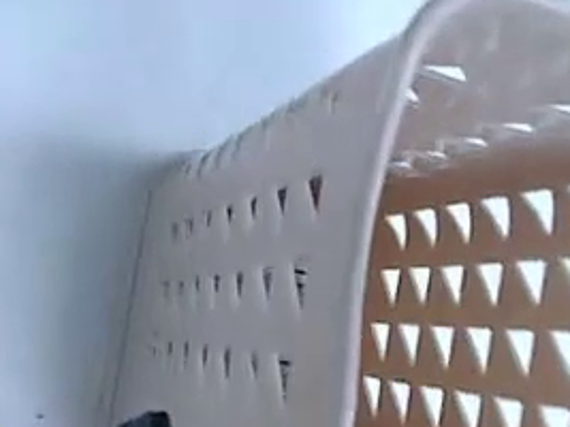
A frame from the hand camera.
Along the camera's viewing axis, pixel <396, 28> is 326 millimeters out.
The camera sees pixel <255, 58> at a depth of 308 millimeters.
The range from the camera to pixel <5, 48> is 280 millimeters.
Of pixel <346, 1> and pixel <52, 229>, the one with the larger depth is pixel <346, 1>.
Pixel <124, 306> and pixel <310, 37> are 105 millimeters apart.
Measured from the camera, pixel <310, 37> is 316 millimeters away.
